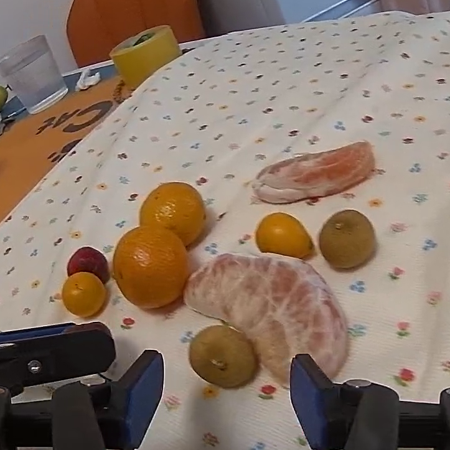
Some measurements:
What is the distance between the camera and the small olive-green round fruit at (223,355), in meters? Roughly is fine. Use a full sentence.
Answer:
Seen from the camera, the small olive-green round fruit at (223,355) lies at a depth of 0.19m.
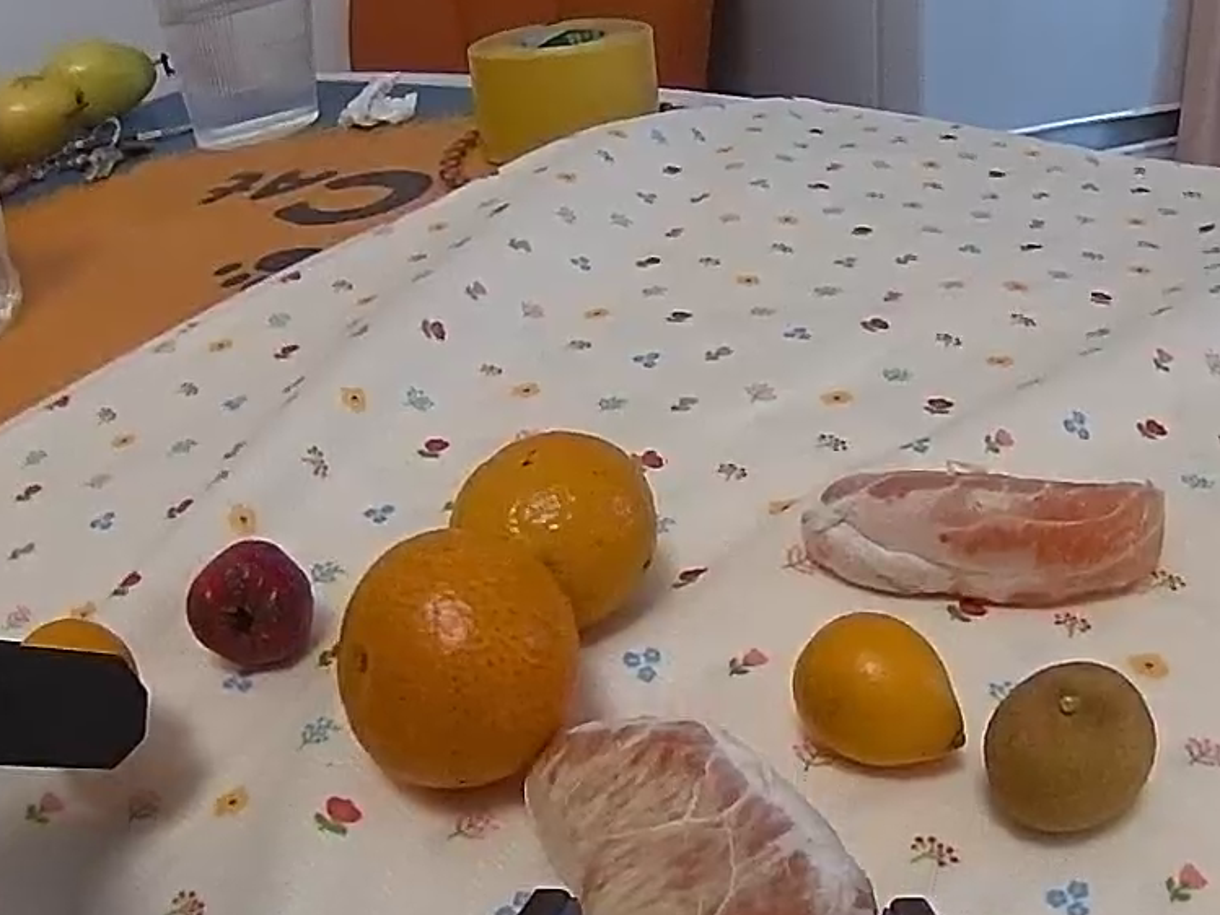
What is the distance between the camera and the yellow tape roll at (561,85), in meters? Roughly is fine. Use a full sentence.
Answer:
Seen from the camera, the yellow tape roll at (561,85) lies at a depth of 0.46m.
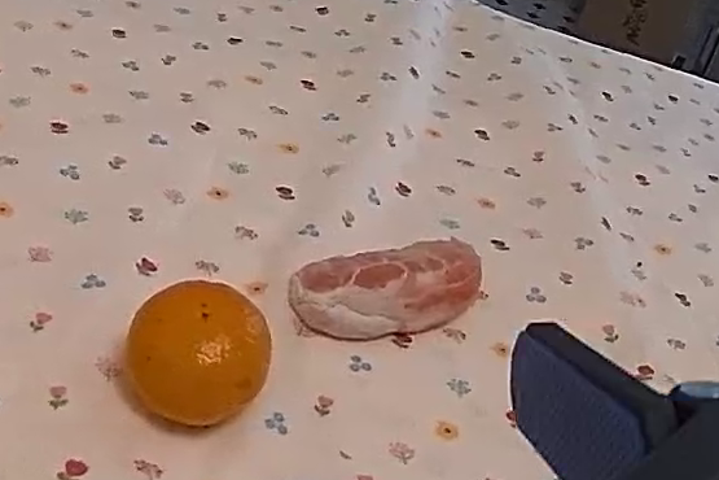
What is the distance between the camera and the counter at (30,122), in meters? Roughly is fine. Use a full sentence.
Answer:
Seen from the camera, the counter at (30,122) lies at a depth of 0.36m.
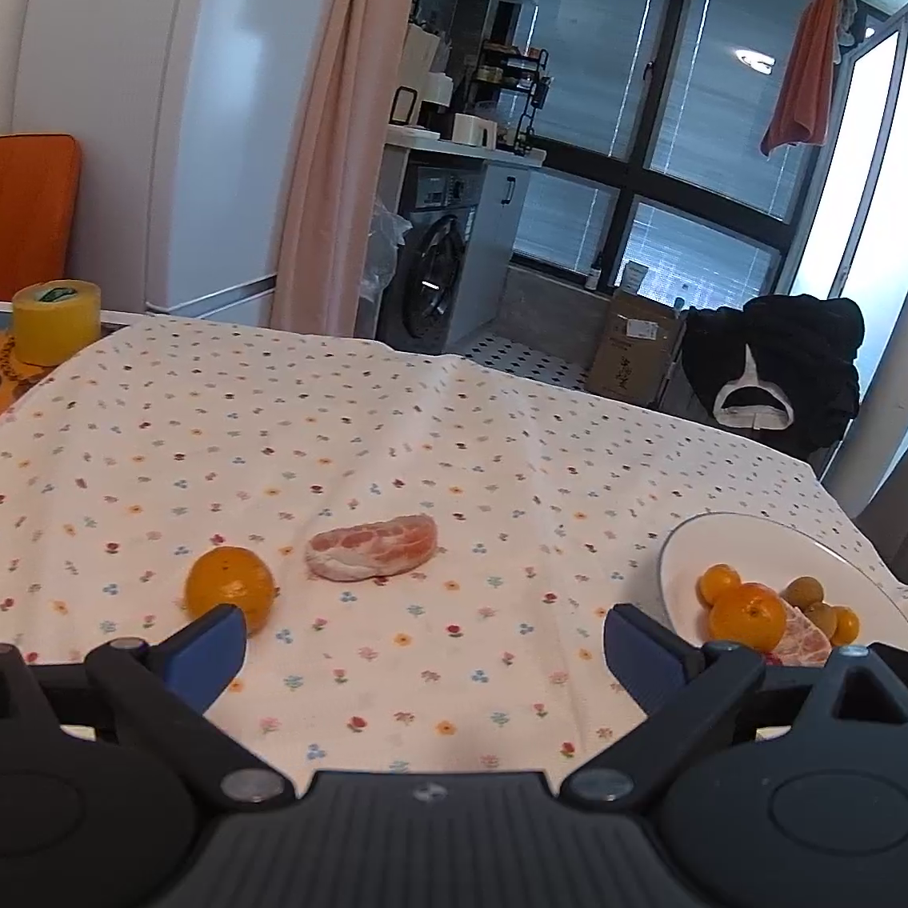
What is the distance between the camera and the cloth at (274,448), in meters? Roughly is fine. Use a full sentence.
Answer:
Seen from the camera, the cloth at (274,448) lies at a depth of 0.37m.
